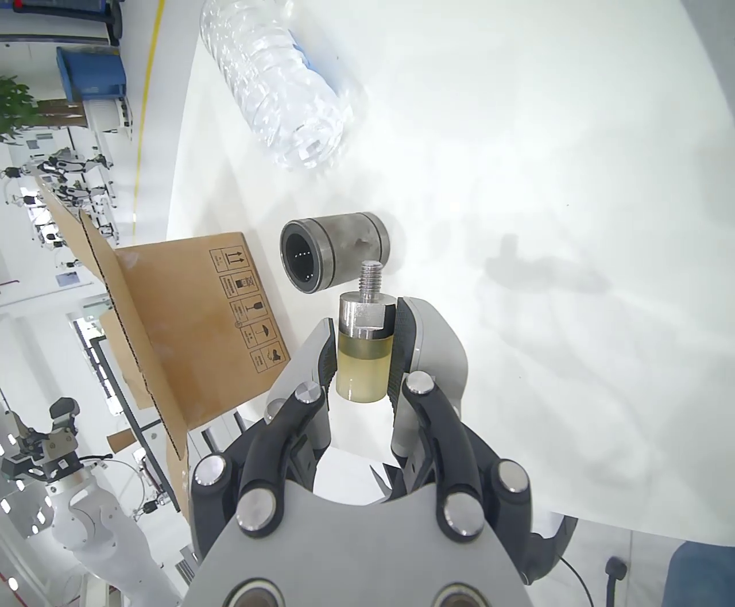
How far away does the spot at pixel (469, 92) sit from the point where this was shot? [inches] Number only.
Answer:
5.9
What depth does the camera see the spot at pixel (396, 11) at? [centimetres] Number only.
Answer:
15.9
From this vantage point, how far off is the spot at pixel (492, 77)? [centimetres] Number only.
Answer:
13.9
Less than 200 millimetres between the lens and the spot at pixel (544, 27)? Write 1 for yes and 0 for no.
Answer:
1
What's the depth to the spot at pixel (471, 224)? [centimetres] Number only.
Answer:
17.3
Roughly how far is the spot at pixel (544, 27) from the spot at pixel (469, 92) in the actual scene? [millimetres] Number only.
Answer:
43
